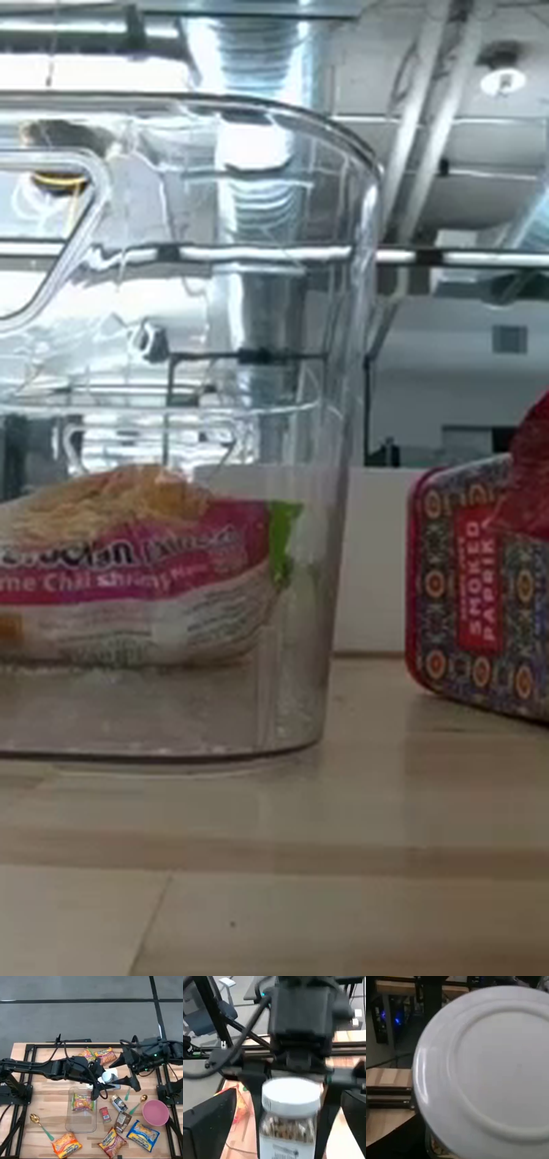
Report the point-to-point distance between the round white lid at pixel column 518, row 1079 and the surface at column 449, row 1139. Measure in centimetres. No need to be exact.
2

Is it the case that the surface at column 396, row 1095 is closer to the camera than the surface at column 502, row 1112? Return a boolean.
False

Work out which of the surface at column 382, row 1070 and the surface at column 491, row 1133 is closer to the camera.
surface at column 491, row 1133

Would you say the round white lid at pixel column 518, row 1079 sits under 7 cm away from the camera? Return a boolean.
True

